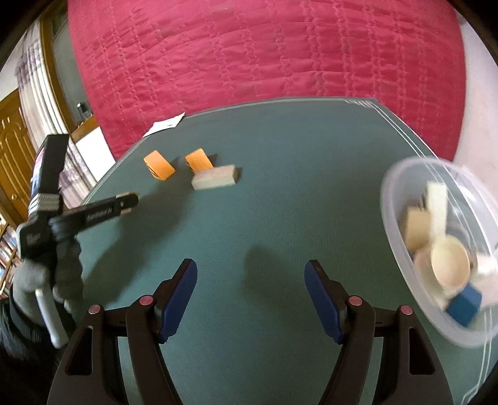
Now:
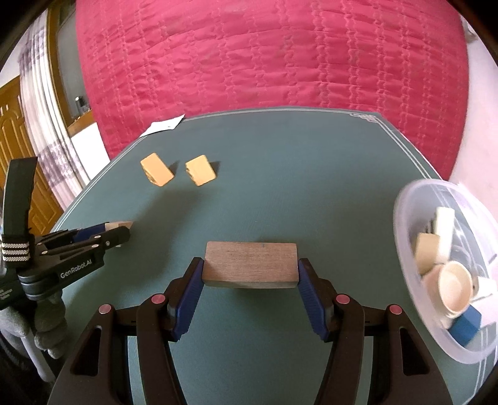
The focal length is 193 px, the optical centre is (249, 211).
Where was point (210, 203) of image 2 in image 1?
[208, 192]
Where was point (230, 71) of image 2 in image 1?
[226, 68]
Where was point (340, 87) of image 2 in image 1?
[334, 75]
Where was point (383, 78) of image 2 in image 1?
[377, 64]
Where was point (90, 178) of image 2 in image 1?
[97, 180]
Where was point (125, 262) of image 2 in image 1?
[132, 251]
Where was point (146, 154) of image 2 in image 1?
[148, 152]
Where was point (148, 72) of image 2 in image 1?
[146, 74]
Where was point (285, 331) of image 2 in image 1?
[275, 304]
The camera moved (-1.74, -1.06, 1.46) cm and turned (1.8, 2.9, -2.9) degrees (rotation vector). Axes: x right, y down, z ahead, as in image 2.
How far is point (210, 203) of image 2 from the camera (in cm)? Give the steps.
In image 1: (208, 192)
Lens distortion: small
With the camera's turn undone = (208, 192) rotated by (-1.8, -2.9, 2.9) degrees = (199, 196)
Shift in x = 199 - 210 = -11 px
Pixels from centre = 199 - 249 = -50 px
Depth = (focal length * move right - pixels from centre * move ahead) / shift = (193 * (-1.74) - (-50) * 1.46) / (-11) = (-335.82 - (-73)) / (-11) = -262.82 / (-11) = 23.9 cm
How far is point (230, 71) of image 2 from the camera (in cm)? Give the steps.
In image 1: (226, 68)
Lens distortion: too large to triangulate
Depth: about 49.2 cm
